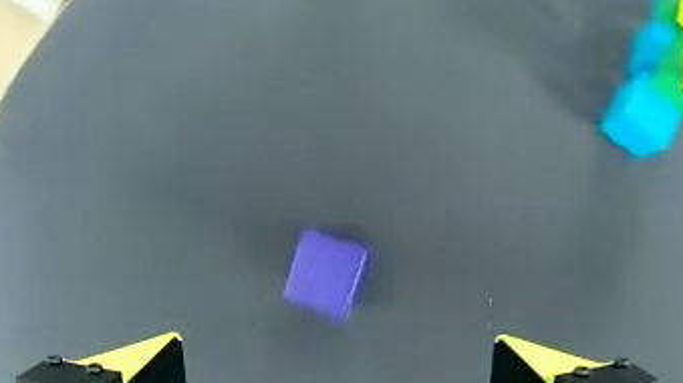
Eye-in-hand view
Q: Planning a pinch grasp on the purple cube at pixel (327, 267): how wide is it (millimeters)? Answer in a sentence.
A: The width across the purple cube at pixel (327, 267) works out to 29 mm.
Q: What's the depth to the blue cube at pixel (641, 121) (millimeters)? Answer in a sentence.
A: Seen from the camera, the blue cube at pixel (641, 121) lies at a depth of 162 mm.
